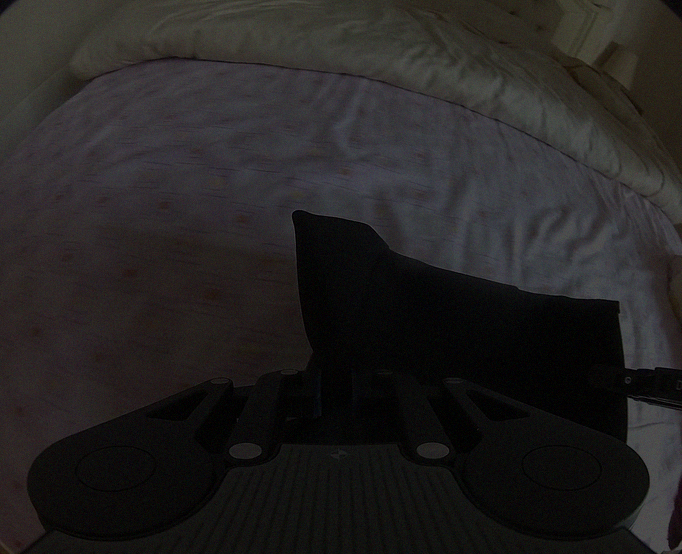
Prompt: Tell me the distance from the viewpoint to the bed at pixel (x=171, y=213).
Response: Maybe 28.0 centimetres.

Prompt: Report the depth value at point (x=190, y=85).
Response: That's 40.8 centimetres.

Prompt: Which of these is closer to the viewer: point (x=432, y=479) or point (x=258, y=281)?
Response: The closer one is point (x=432, y=479).

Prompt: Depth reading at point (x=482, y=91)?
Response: Approximately 45.2 centimetres.

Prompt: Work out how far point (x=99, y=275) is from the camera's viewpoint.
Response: Approximately 23.7 centimetres.

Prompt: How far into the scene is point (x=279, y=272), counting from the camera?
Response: Close to 27.1 centimetres.

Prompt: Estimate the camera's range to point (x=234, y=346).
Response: Estimated at 23.5 centimetres.

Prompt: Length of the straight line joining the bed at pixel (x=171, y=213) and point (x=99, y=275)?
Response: Around 9.5 centimetres, point to point.

